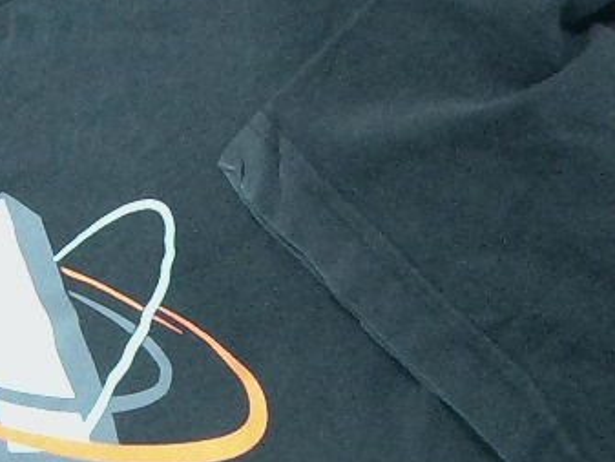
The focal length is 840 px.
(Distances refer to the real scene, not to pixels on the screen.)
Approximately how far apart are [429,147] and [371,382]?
0.077 meters

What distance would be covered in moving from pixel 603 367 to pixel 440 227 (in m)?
0.063

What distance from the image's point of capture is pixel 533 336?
9.25 inches

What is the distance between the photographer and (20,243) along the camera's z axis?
33.5 centimetres

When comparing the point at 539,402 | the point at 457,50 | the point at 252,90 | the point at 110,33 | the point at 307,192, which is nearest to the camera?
the point at 539,402

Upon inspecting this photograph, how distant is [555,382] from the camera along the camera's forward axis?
0.230 metres

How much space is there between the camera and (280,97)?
0.293 meters

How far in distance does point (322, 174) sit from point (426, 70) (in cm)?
4.7

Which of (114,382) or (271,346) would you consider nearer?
(271,346)

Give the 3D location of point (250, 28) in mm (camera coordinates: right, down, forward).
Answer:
(-20, -72, 308)

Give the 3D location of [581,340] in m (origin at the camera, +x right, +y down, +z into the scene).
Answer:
(0.075, 0.030, 0.227)

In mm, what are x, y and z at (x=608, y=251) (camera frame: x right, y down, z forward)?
(81, 5, 225)

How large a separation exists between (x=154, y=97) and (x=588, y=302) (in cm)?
17.7

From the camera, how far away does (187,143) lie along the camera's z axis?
31.2 centimetres

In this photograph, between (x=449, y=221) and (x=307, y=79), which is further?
(x=307, y=79)

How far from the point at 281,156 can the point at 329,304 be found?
0.053 metres

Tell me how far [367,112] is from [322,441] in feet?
0.353

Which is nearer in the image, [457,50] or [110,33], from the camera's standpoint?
[457,50]

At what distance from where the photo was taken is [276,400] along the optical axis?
11.10 inches

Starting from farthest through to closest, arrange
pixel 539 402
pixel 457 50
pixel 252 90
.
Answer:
pixel 252 90 → pixel 457 50 → pixel 539 402

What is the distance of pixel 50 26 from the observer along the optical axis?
1.126 ft

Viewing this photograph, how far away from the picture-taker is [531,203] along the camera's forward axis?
9.35 inches

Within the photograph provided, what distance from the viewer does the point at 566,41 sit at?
0.246 meters
